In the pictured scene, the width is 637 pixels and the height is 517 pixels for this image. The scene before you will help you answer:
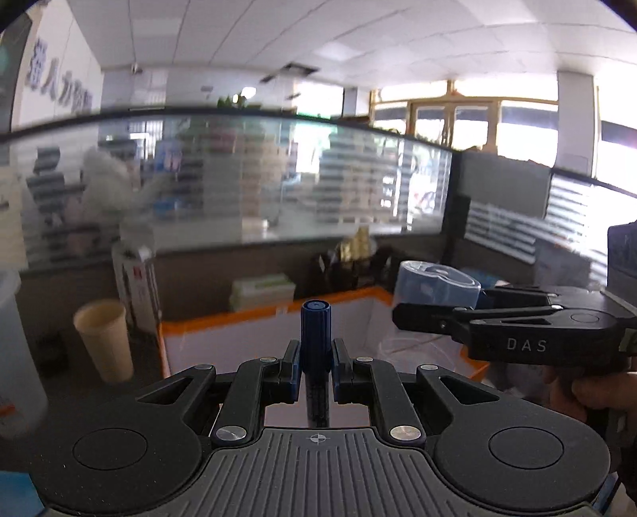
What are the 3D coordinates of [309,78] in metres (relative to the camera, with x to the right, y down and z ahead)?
(-0.194, -3.499, 4.458)

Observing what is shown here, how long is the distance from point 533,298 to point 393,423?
0.579 feet

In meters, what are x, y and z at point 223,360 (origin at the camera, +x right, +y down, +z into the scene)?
(-0.115, 0.103, 0.332)

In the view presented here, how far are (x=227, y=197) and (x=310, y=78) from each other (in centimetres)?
528.7

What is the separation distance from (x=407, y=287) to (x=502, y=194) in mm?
561

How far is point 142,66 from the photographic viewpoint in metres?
3.060

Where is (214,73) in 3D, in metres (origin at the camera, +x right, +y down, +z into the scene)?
(-1.713, -3.277, 3.803)

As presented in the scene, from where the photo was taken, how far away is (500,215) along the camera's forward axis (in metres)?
0.593

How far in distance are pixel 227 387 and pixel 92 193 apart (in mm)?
405

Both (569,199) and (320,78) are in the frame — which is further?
(320,78)

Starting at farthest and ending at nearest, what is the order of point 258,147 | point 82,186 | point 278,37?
point 278,37
point 258,147
point 82,186

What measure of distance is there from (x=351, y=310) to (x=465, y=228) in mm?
465

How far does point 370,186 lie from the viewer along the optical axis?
55.5 centimetres

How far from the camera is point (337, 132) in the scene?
478 millimetres

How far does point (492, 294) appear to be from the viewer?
20.2 centimetres

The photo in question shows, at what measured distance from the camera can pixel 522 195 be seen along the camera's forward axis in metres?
0.522

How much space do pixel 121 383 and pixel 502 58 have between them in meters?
4.092

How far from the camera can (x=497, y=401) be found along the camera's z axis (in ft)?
0.213

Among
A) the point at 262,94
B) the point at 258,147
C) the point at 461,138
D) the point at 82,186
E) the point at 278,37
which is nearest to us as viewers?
the point at 82,186

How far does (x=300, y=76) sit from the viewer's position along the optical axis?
14.418 ft

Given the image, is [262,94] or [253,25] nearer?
[253,25]

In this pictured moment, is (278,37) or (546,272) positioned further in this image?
(278,37)

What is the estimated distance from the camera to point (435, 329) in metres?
0.171
